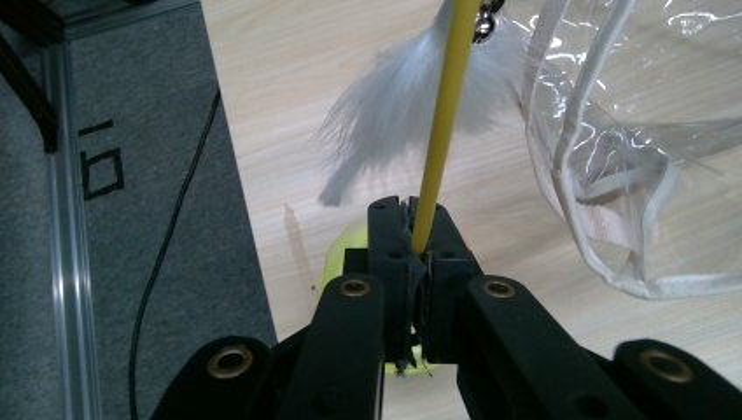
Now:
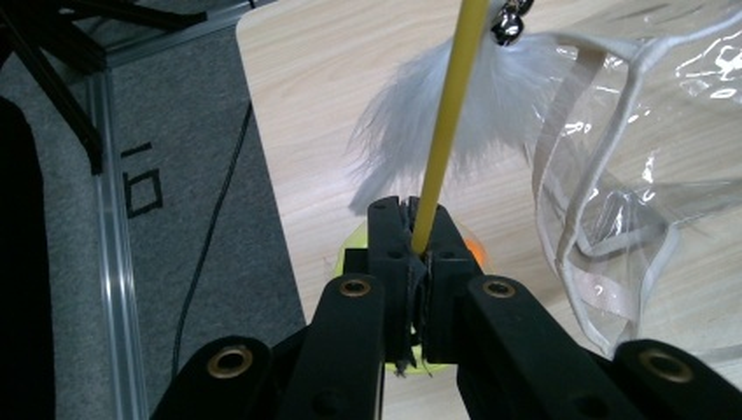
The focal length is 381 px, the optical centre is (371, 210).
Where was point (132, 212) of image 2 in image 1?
[89, 194]
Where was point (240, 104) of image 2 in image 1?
[210, 82]
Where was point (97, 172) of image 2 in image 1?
[51, 150]
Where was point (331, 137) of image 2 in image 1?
[297, 72]
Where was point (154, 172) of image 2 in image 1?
[116, 151]
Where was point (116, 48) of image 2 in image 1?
[76, 19]
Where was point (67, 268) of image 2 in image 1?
[13, 254]
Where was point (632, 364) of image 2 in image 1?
on the gripper
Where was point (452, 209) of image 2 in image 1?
hidden
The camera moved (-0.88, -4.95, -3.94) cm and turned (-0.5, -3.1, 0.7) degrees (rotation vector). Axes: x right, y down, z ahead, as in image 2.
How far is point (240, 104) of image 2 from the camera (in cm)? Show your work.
Same point in image 1: (210, 82)
Lens distortion: small
Corrected for the turn = (210, 82) rotated by (0.5, 3.1, -0.7) degrees = (232, 83)
Parallax in y = 83 - 104 = -21 px
Pixels from centre = 83 - 210 = -127 px
Depth = (focal length * move down - pixels from centre * move ahead) / parallax = (381 * (-4.95) - (-127) * (-3.94)) / (-21) = (-1885.95 - 500.38) / (-21) = -2386.33 / (-21) = 113.6 cm
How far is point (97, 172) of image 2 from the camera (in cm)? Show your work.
Same point in image 1: (51, 150)
Lens distortion: small
Corrected for the turn = (51, 150) rotated by (0.5, 3.1, -0.7) degrees = (84, 153)
Parallax in y = 153 - 172 = -19 px
Pixels from centre = 153 - 210 = -57 px
Depth = (focal length * move down - pixels from centre * move ahead) / parallax = (381 * (-4.95) - (-57) * (-3.94)) / (-19) = (-1885.95 - 224.58) / (-19) = -2110.53 / (-19) = 111.1 cm
